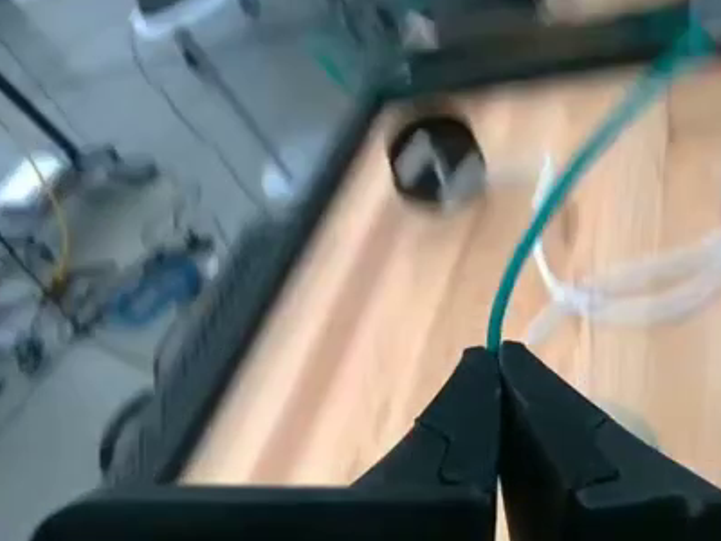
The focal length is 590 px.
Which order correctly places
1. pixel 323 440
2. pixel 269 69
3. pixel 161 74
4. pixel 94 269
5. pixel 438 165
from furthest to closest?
pixel 161 74
pixel 269 69
pixel 94 269
pixel 438 165
pixel 323 440

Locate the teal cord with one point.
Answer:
[494, 330]

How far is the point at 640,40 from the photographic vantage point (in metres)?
0.435

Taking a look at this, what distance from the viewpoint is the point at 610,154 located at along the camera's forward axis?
1.292 feet

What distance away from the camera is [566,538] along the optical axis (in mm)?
62

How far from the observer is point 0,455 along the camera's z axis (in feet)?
6.013

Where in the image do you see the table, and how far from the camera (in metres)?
(658,172), 0.363 metres

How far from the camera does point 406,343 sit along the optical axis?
0.373 m

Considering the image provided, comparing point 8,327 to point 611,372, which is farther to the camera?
point 8,327

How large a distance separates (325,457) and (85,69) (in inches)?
166.89

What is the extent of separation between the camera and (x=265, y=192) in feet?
6.878

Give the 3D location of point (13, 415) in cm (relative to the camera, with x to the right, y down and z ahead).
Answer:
(-104.3, 44.3, 193.8)

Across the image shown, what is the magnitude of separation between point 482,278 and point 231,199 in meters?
1.890

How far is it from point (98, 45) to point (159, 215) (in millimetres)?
2501

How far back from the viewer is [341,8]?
2461mm

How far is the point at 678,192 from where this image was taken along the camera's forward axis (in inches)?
13.54

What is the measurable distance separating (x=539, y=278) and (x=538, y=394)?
290 millimetres

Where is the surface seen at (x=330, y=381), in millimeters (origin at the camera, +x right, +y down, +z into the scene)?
(-18, 72, 384)
